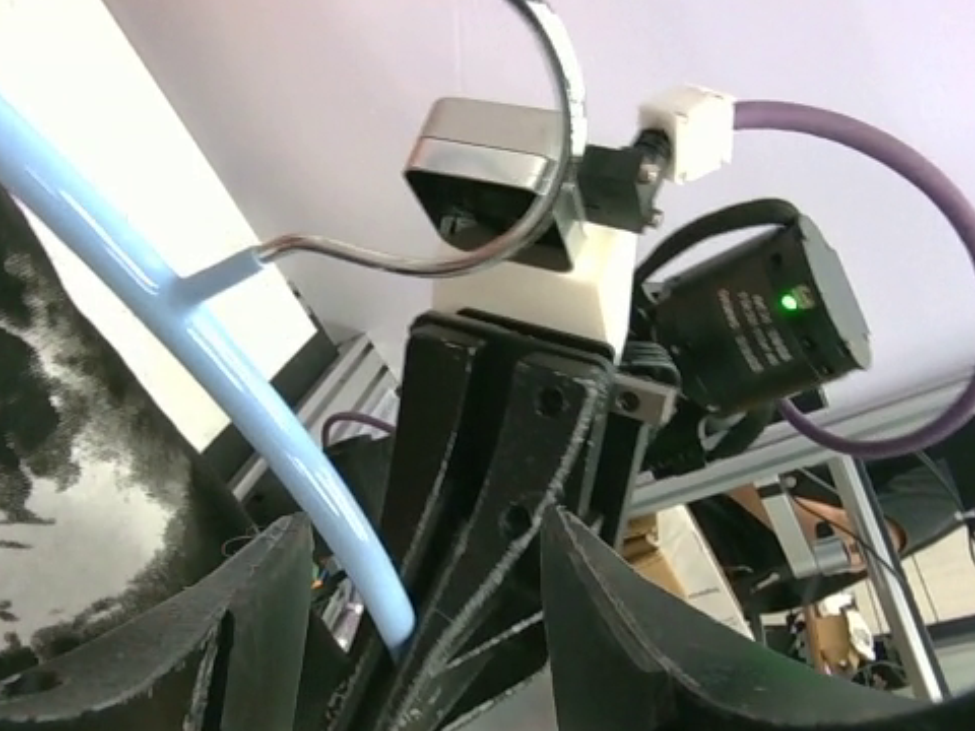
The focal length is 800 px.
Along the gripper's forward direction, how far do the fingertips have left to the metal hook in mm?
103 mm
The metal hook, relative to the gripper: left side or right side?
right
